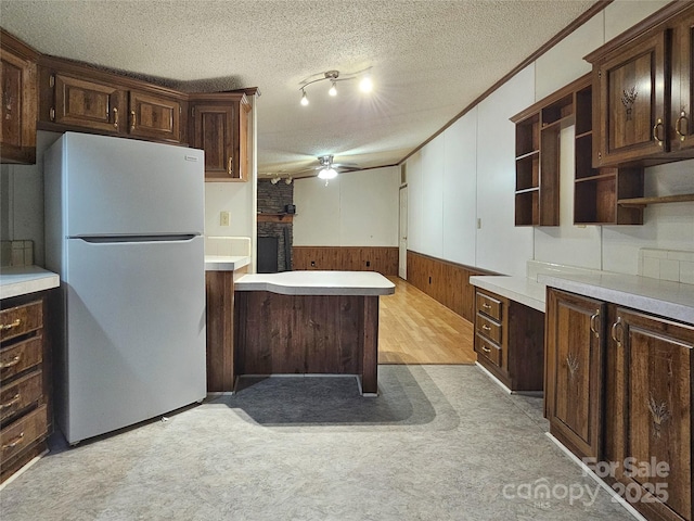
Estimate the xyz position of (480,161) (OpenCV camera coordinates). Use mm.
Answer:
(1545, -1144, 4895)

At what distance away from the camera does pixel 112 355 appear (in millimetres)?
2299

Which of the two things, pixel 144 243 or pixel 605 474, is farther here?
pixel 144 243

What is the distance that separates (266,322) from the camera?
3273 mm

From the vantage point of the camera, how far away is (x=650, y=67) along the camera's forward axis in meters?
1.97

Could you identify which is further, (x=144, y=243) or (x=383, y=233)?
(x=383, y=233)

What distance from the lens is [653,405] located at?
1.54 meters

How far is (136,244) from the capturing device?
2.37 meters

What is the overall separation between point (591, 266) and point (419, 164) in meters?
5.40

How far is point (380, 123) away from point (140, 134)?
10.8 feet

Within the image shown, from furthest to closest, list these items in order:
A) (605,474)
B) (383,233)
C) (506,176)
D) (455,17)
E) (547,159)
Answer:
(383,233) → (506,176) → (547,159) → (455,17) → (605,474)

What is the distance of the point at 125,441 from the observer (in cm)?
230

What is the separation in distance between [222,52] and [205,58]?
0.15 metres

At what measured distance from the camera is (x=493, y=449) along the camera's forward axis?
221 centimetres

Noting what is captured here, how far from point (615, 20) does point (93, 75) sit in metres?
3.34

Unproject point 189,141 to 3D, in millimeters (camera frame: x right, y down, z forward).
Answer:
(-1241, -934, 3338)

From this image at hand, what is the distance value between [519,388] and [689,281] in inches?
51.4

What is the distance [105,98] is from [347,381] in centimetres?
264

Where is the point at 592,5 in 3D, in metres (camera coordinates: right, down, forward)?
(1.59, -1.65, 2.76)

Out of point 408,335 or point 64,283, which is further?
point 408,335

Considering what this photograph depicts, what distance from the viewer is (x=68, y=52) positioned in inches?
107

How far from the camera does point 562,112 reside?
332 cm

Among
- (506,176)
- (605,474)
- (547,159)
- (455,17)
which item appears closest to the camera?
(605,474)
